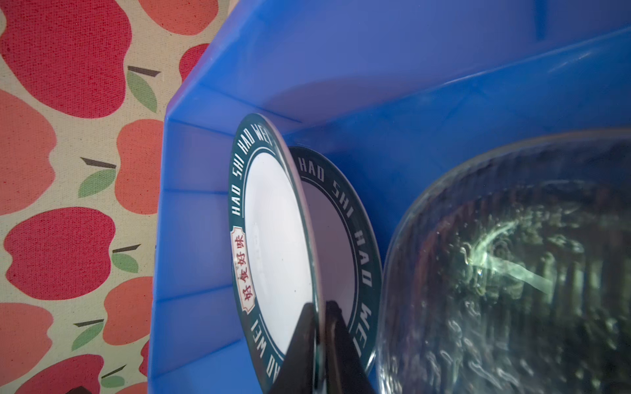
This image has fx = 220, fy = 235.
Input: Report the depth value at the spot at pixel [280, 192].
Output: 13.8 cm.
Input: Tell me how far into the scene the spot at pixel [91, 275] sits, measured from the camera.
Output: 44.9 cm.
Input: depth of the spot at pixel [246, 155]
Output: 16.8 cm.
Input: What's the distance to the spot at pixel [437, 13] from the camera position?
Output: 7.4 cm.
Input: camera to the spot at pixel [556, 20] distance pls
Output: 7.4 cm.
